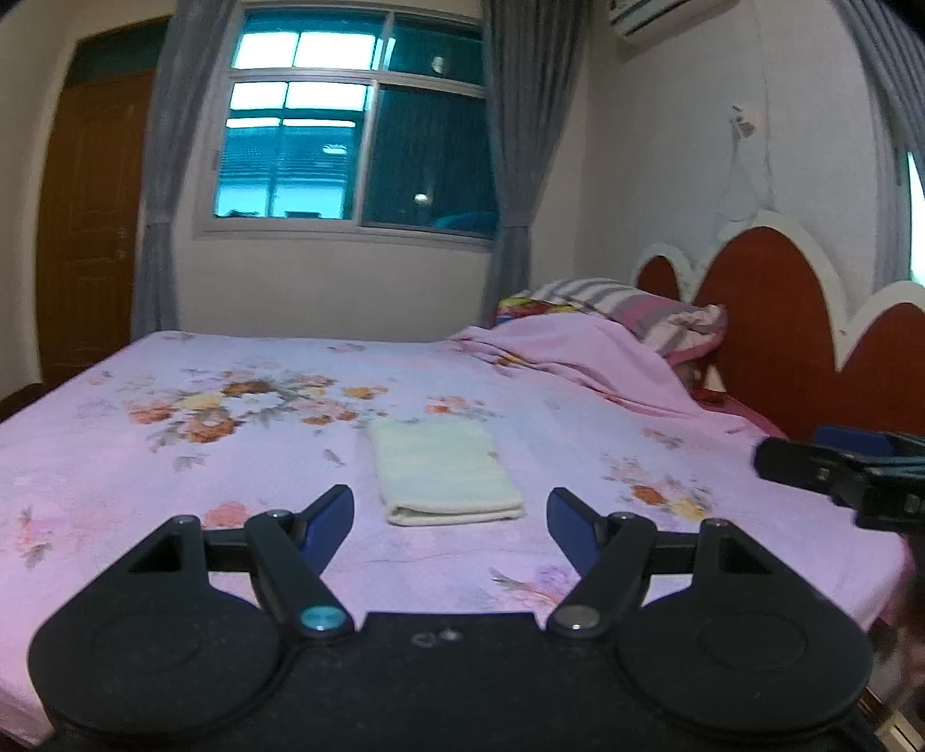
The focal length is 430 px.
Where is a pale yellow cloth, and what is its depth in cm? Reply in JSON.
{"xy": [444, 474], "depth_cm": 59.0}
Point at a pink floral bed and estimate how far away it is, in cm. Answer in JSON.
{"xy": [174, 463], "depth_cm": 54.1}
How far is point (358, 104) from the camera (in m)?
1.921
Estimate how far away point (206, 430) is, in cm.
66.3
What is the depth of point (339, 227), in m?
2.042
